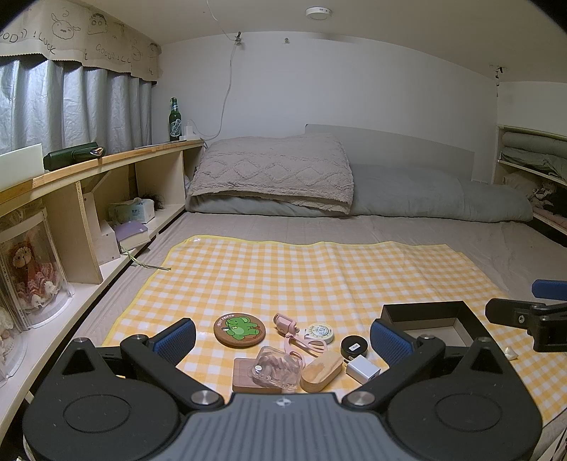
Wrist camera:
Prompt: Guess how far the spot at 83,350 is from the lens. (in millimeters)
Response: ~73 millimetres.

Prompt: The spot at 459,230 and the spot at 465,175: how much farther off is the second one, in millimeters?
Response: ~370 millimetres.

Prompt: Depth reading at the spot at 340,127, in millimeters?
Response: ~1328 millimetres.

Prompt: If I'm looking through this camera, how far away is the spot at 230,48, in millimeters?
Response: ~1106 millimetres.

